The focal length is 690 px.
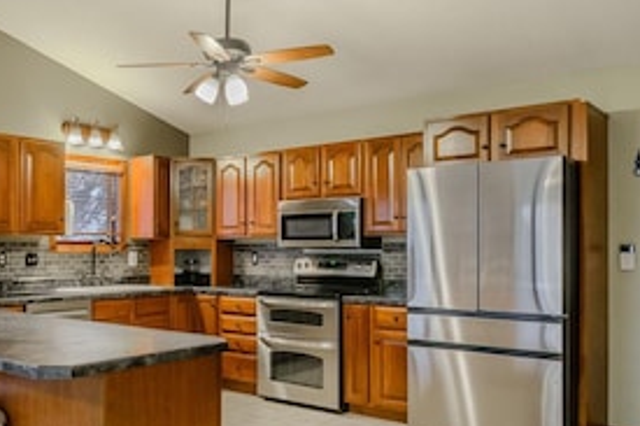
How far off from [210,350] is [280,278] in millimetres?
3831

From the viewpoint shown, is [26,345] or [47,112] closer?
[26,345]

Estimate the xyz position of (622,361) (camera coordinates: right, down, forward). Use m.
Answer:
(1.85, 0.97, 4.94)

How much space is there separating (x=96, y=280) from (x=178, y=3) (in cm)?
260

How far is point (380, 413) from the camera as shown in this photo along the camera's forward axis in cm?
513

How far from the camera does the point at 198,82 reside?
153 inches

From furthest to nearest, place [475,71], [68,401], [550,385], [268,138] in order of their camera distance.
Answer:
[268,138] → [475,71] → [550,385] → [68,401]

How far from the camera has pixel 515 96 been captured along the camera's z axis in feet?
17.6

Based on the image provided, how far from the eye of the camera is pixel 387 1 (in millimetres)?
4435

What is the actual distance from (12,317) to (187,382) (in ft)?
3.94

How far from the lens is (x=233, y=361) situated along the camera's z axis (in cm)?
584

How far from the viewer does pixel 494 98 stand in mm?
5464

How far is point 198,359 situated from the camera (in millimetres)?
2515

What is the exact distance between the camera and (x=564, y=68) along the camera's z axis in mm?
5135

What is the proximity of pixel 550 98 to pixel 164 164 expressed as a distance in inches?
122

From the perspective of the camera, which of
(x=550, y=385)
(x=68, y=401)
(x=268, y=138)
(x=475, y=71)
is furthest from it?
(x=268, y=138)

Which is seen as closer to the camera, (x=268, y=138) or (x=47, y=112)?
(x=47, y=112)

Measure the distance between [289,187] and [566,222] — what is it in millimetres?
2263

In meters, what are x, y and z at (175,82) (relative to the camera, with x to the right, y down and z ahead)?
(-1.24, -1.09, 5.81)

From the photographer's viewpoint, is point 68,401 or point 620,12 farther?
point 620,12

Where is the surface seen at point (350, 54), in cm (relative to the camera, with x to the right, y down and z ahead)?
(15, -109, 512)

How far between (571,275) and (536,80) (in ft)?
4.99

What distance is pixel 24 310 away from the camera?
4584mm
